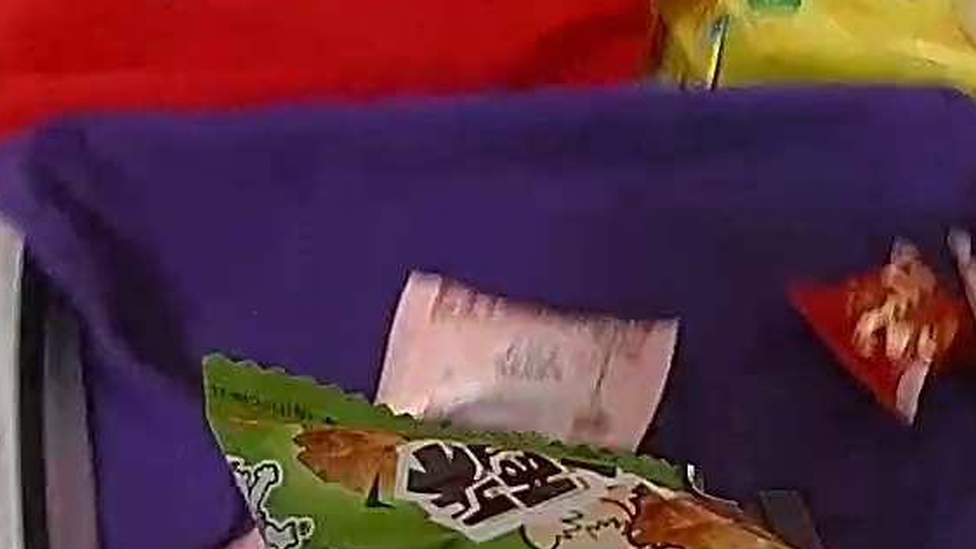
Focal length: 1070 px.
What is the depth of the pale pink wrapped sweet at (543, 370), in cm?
28.9
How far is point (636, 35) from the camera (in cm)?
33.9
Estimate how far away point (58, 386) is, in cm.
25.6
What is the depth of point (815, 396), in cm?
31.2
